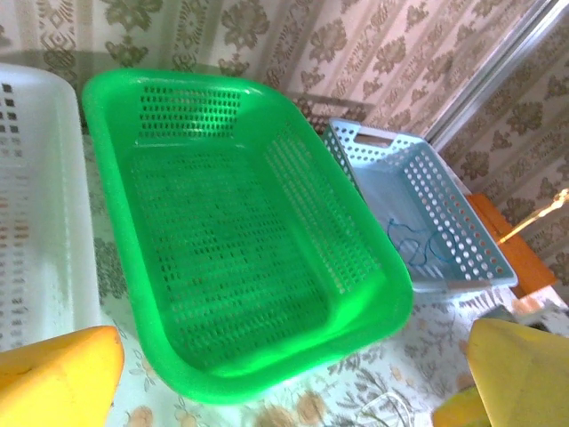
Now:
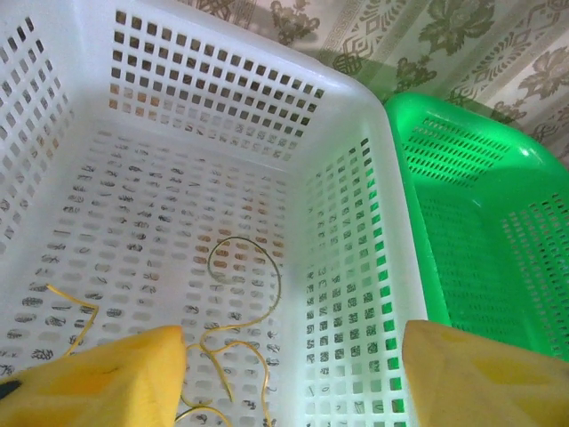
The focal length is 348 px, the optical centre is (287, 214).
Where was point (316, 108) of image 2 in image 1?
[14, 102]
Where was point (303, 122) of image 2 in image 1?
[10, 117]
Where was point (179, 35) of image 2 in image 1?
out of view
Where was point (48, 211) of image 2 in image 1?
out of view
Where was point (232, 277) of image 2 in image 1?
out of view
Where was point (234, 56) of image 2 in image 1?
out of view
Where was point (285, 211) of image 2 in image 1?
[29, 199]
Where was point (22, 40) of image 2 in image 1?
out of view
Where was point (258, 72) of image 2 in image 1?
out of view
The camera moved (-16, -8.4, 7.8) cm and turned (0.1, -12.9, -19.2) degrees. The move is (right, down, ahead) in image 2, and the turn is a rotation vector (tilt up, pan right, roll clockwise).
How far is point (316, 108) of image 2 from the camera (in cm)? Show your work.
In image 1: (14, 102)
Lens distortion: small
With the camera's turn undone = (14, 102) rotated by (-0.1, 12.9, 19.2) degrees = (165, 54)
Disparity in x = 165 − 316 = -151 px
Pixels from centre = 165 − 287 = -122 px
Depth = (focal length × move right − pixels from centre × move ahead) / disparity = (348 × (-16) − (-122) × 7.8) / (-151) = (-5568 − (-951.6)) / (-151) = -4616.4 / (-151) = 30.6 cm
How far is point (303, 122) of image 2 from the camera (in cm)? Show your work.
In image 1: (10, 117)
Lens distortion: small
With the camera's turn undone = (10, 117) rotated by (-0.1, 12.9, 19.2) degrees = (158, 66)
Disparity in x = 158 − 303 = -145 px
Pixels from centre = 158 − 287 = -129 px
Depth = (focal length × move right − pixels from centre × move ahead) / disparity = (348 × (-16) − (-129) × 7.8) / (-145) = (-5568 − (-1006.2)) / (-145) = -4561.8 / (-145) = 31.5 cm
